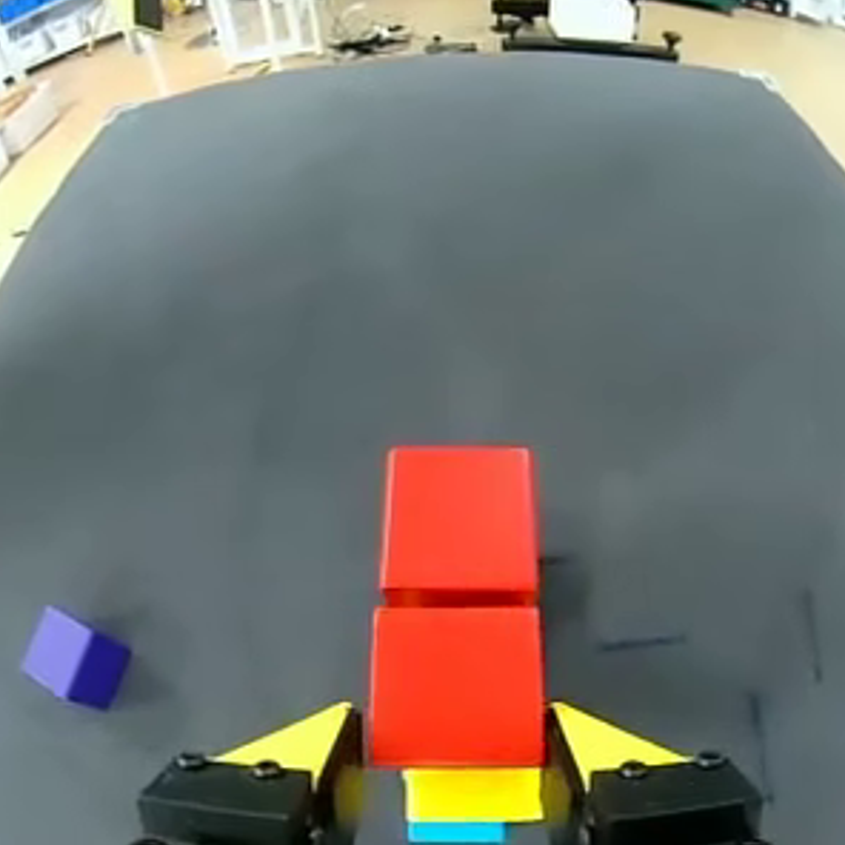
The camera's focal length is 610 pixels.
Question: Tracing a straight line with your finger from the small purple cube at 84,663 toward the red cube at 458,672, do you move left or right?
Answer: Right

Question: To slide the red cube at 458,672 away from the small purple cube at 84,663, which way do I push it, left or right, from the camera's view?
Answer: Right

